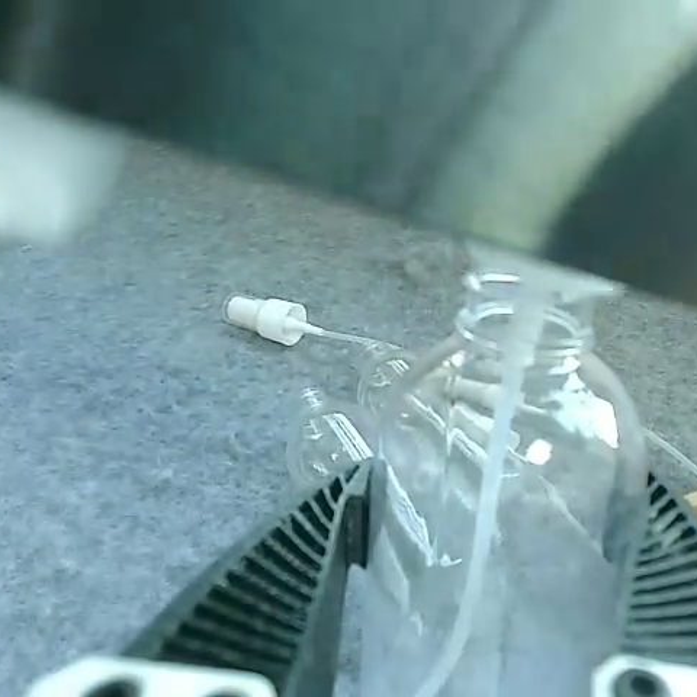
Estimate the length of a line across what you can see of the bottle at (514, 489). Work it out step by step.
Actual span ≈ 4.5 cm
Opposite edges: (375, 480), (642, 499)
Span in the image = sqrt((642 - 375)^2 + (499 - 480)^2) = 268 px
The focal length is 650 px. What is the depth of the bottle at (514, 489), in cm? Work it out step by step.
Depth = focal length * actual span / span in the image = 650 * 4.5 / 268 = 10.9 cm
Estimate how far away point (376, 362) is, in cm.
34.8
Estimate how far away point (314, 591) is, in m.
0.092
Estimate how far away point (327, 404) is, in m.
0.318
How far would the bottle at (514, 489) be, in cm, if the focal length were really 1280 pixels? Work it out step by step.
Depth = focal length * actual span / span in the image = 1280 * 4.5 / 268 = 21.5 cm
